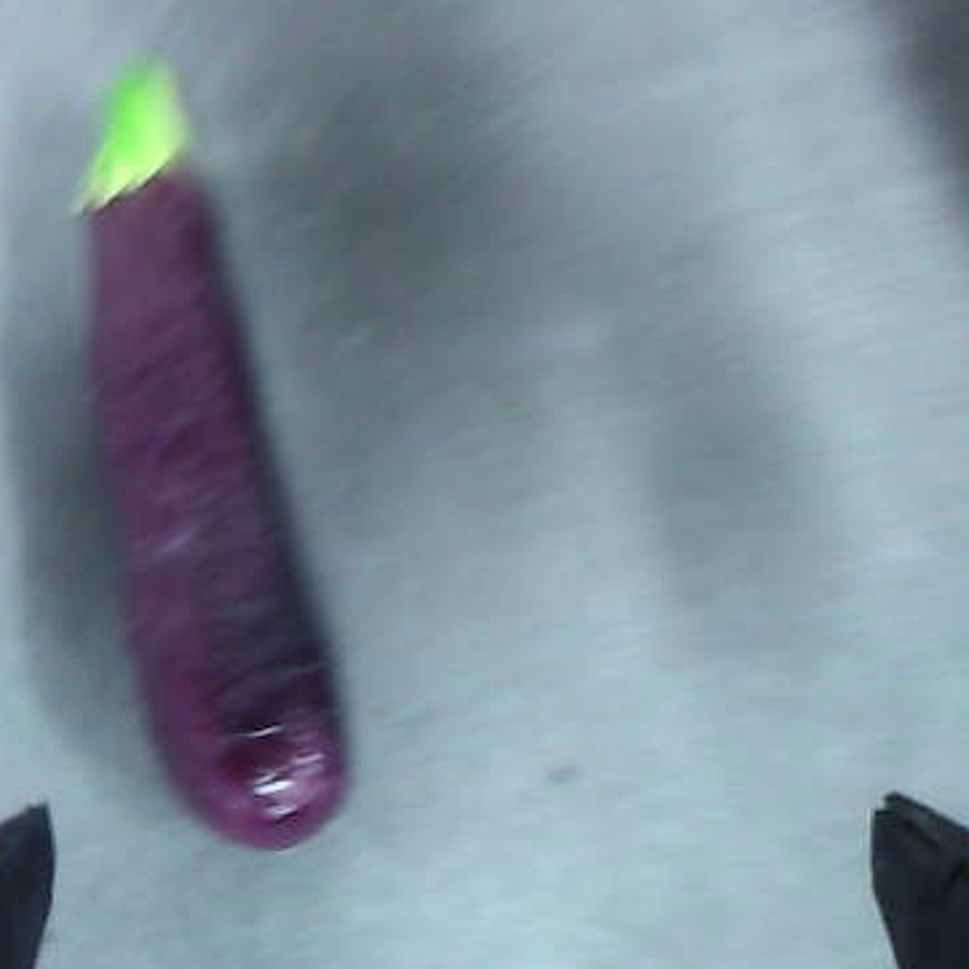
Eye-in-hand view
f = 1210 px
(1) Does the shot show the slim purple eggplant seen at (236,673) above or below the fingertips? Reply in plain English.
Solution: In the shot, the slim purple eggplant seen at (236,673) is above the fingertips.
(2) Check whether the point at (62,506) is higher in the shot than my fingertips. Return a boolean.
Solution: True.
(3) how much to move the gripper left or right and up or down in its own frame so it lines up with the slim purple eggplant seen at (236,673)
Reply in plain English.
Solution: To center the slim purple eggplant seen at (236,673) on the tool axis, the gripper moves 0.047 m left and 0.030 m down.
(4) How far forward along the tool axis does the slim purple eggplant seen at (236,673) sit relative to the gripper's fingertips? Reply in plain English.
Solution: Projected onto the approach axis, the distance from the fingertips to the slim purple eggplant seen at (236,673) comes to 0.113 m.
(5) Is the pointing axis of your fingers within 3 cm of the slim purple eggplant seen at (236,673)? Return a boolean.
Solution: false
